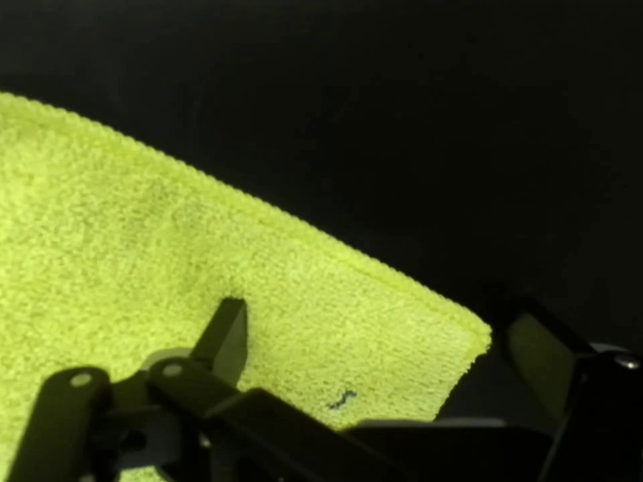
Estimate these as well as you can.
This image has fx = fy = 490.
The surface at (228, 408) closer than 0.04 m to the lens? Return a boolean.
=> false
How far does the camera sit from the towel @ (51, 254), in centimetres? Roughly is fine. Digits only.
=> 13
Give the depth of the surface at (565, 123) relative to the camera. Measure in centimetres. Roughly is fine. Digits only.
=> 15
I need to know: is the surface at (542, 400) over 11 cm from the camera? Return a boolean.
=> true
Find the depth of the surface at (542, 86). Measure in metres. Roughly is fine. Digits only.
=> 0.15
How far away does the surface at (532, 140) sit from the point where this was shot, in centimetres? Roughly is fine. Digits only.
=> 15
